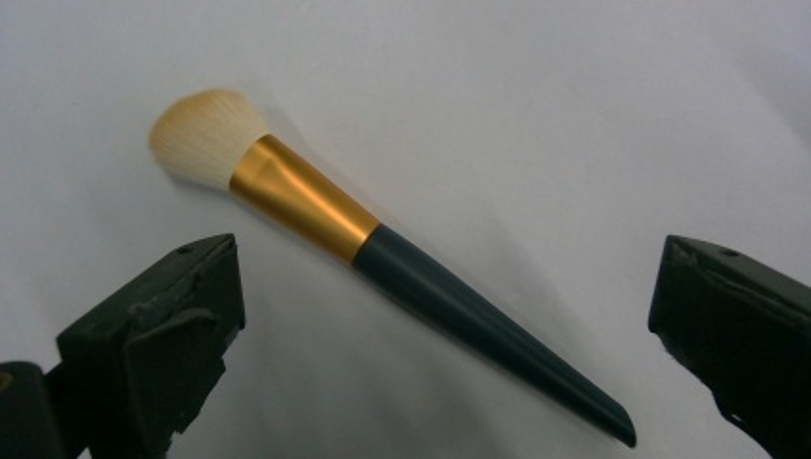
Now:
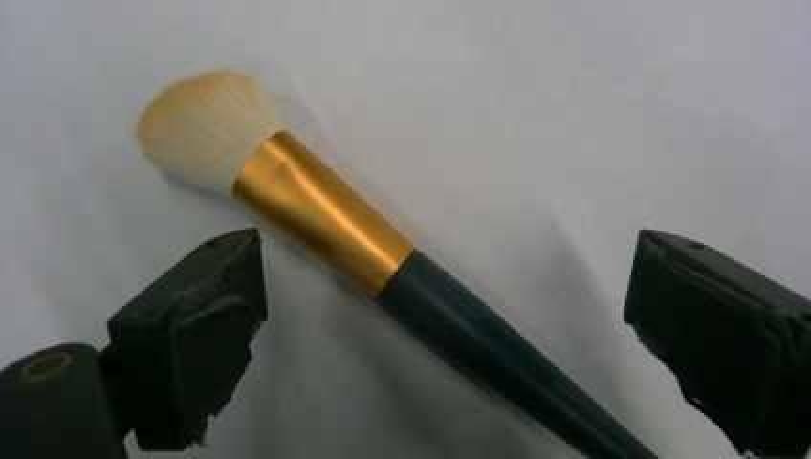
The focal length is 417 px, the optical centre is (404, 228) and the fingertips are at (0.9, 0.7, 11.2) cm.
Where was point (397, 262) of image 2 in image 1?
[366, 235]
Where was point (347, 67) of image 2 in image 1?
[320, 81]
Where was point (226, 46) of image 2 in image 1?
[218, 70]
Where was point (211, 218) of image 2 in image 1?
[208, 213]
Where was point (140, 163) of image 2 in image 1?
[150, 167]
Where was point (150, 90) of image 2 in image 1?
[157, 107]
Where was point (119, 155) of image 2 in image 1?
[132, 164]
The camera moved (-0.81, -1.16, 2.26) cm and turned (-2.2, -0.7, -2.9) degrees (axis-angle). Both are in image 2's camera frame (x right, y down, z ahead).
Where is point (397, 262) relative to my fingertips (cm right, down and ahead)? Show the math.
Match in image 1: (366, 235)
Lens distortion: small
Without the rotation = (366, 235) rotated by (2.2, 0.7, 2.9) degrees = (371, 217)
Shift in y = 217 − 262 = -45 px
Pixels from centre = 217 − 228 = -11 px
Depth = (focal length × move down − pixels from centre × move ahead) / shift = (417 × (-1.16) − (-11) × 2.26) / (-45) = (-483.72 − (-24.86)) / (-45) = -458.86 / (-45) = 10.2 cm
Right of the camera = (x − centre x) × depth / focal length = (397 − 404) × 10.2 / 417 = -0.2 cm
Down from the camera = (y − centre y) × depth / focal length = (262 − 228) × 10.2 / 417 = 0.8 cm
Offset = (right, down, depth) − fingertips = (-0.2, 0.8, 10.2) − (0.9, 0.7, 11.2) = (-1.1, 0.1, -1.0) cm
Between the fingers? yes
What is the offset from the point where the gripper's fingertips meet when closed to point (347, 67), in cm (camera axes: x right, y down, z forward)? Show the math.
Match in image 1: (320, 81)
Lens distortion: small
Without the rotation = (320, 81) rotated by (2.2, 0.7, 2.9) degrees = (332, 59)
Shift in x = 332 − 347 = -15 px
Pixels from centre = 332 − 404 = -72 px
Depth = (focal length × move right − pixels from centre × move ahead) / shift = (417 × (-0.81) − (-72) × 2.26) / (-15) = (-337.77 − (-162.72)) / (-15) = -175.05 / (-15) = 11.7 cm
Right of the camera = (x − centre x) × depth / focal length = (347 − 404) × 11.7 / 417 = -1.6 cm
Down from the camera = (y − centre y) × depth / focal length = (67 − 228) × 11.7 / 417 = -4.5 cm
Offset = (right, down, depth) − fingertips = (-1.6, -4.5, 11.7) − (0.9, 0.7, 11.2) = (-2.5, -5.2, 0.5) cm
Between the fingers? no
